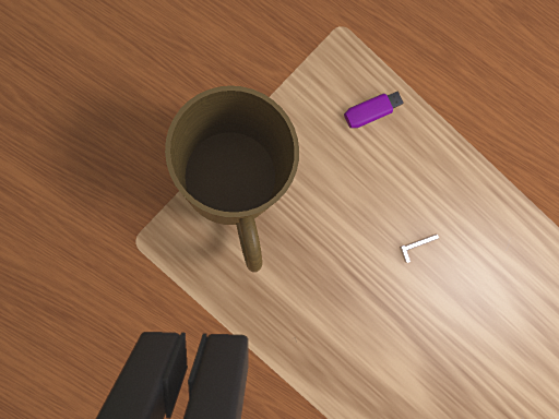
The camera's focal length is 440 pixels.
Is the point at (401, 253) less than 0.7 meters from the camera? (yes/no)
yes

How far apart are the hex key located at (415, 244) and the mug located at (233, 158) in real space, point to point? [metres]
0.170 meters

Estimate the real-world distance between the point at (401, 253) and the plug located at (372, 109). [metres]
0.125 meters

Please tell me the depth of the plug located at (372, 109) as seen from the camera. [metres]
0.373 meters

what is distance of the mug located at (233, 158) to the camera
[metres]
0.359 meters

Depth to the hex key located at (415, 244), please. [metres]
0.373 meters

